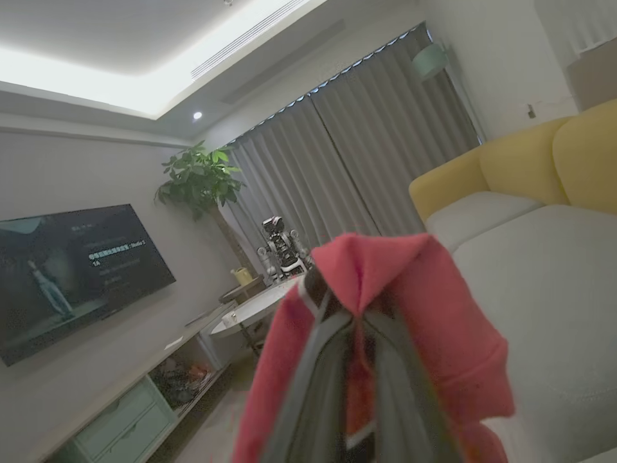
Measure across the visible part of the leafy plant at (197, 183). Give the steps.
True size ≈ 59.3 cm
Edges: (182, 151), (210, 209)
Size in the image = √((210 - 182)² + (209 - 151)²) = 64 px
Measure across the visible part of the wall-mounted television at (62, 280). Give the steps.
True size ≈ 66.2 cm
Edges: (31, 217), (85, 325)
Size in the image = √((85 - 31)² + (325 - 217)²) = 121 px
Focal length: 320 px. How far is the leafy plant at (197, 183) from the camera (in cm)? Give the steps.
Depth = focal length × true size / size in the image = 320 × 59.3 / 64 = 296.5 cm
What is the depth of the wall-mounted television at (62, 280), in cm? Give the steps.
Depth = focal length × true size / size in the image = 320 × 66.2 / 121 = 175.1 cm
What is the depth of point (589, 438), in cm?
50.1
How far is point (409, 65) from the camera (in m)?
3.156
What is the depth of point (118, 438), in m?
1.385
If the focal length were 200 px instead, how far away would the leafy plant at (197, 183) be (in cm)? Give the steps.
Depth = focal length × true size / size in the image = 200 × 59.3 / 64 = 185.3 cm
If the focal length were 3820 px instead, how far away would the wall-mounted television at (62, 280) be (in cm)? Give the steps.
Depth = focal length × true size / size in the image = 3820 × 66.2 / 121 = 2090.0 cm
